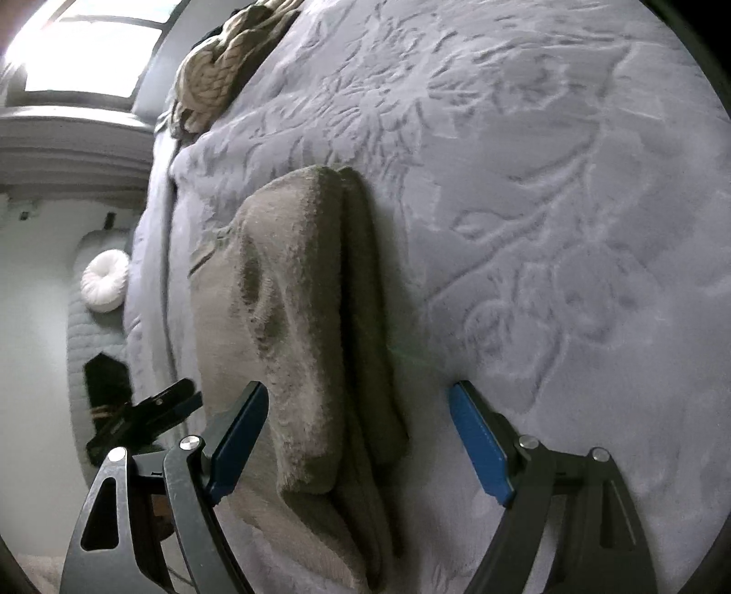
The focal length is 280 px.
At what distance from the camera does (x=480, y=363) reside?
97 millimetres

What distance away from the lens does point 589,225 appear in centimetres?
6.5

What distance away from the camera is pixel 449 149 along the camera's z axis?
0.329 feet

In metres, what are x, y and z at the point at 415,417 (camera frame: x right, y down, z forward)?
(0.025, 0.046, 0.117)

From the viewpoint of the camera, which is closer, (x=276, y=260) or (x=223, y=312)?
(x=276, y=260)

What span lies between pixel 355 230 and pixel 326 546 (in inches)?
6.72

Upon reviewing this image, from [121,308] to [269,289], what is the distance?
68.66 inches

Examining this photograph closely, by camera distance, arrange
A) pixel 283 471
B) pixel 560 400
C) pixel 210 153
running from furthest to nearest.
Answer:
pixel 210 153 > pixel 283 471 > pixel 560 400

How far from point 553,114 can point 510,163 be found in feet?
0.097

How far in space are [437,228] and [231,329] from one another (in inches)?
6.44

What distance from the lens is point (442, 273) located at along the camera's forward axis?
0.108 metres

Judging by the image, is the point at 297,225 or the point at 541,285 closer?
the point at 541,285

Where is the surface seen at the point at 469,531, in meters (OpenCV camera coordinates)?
(0.049, 0.098, 0.091)

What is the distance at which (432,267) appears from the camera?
0.111 metres

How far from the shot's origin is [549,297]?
7.8cm

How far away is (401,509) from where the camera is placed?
119 millimetres

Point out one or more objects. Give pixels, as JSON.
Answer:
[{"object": "chunky braided knit", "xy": [219, 68]}]

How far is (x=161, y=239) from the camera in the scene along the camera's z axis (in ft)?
1.896
